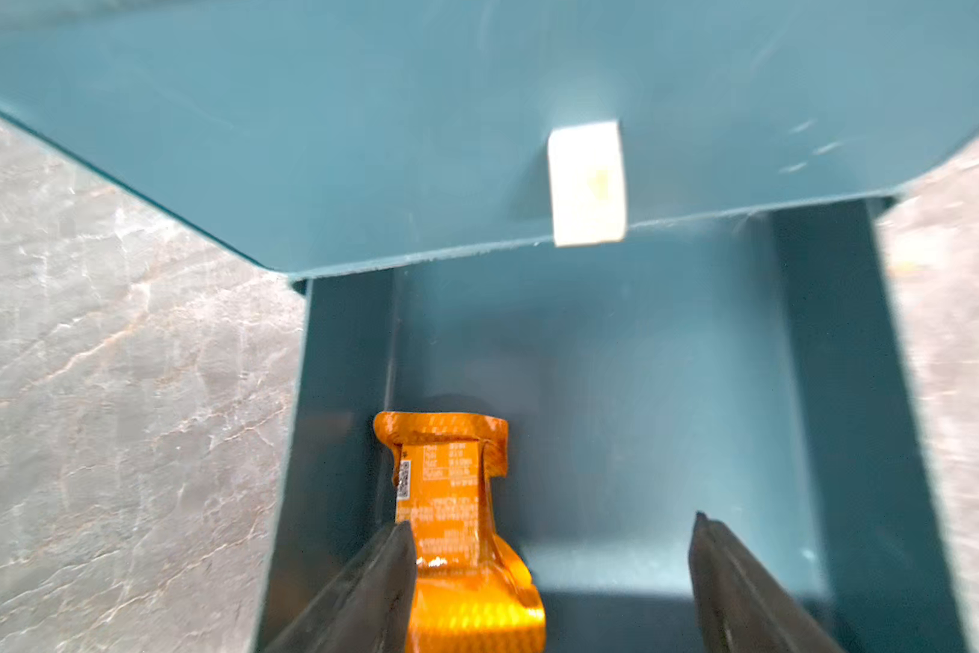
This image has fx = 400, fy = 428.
Q1. right shift needed to reach the bottom drawer seen at (685, 362)? Format: JSON
A1. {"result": true}

Q2. how far forward along the tool axis is the bottom drawer seen at (685, 362) relative to the finger tips
Use mm. Format: JSON
A2. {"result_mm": 90}

